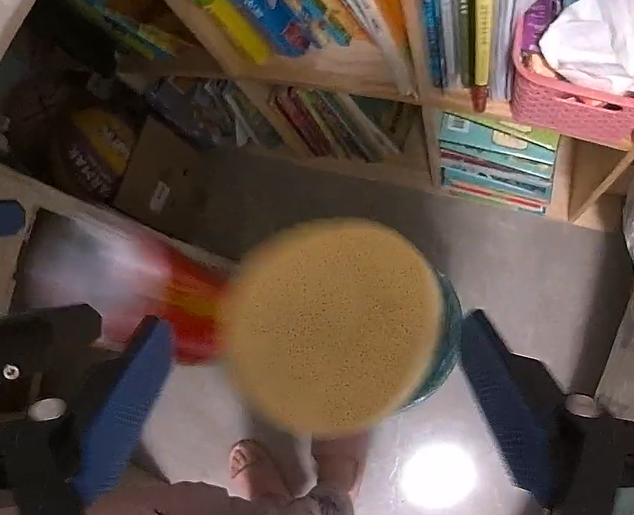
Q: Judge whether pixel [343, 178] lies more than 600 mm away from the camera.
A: Yes.
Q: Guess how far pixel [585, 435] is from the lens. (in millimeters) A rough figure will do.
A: Approx. 65 mm.
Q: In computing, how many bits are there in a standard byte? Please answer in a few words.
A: Eight bits
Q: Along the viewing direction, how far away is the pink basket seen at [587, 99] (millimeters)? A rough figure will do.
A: Approx. 376 mm.
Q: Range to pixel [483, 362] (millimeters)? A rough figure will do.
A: Approx. 98 mm.
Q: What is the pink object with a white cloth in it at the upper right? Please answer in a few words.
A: A plastic basket
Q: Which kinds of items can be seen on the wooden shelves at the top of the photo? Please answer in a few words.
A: Books and a pink basket
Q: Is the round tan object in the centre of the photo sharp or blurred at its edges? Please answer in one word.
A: Blurred
